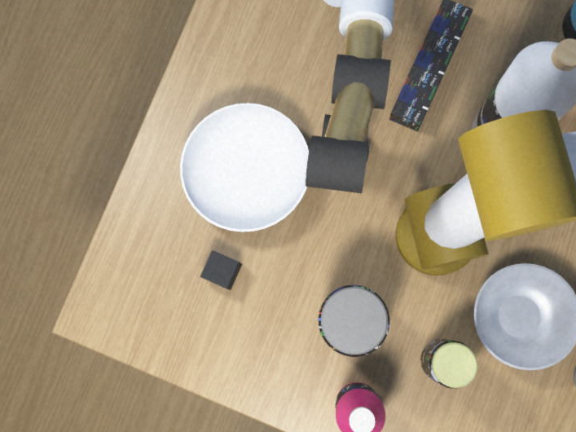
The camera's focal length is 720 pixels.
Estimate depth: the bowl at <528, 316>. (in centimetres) I'd say 101.3cm.
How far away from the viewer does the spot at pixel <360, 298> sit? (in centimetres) It's about 88.4cm away.
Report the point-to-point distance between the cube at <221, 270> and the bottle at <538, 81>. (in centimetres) The distance is about 48.7cm.
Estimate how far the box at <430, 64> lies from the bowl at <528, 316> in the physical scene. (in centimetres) Somewhere around 38.6cm.
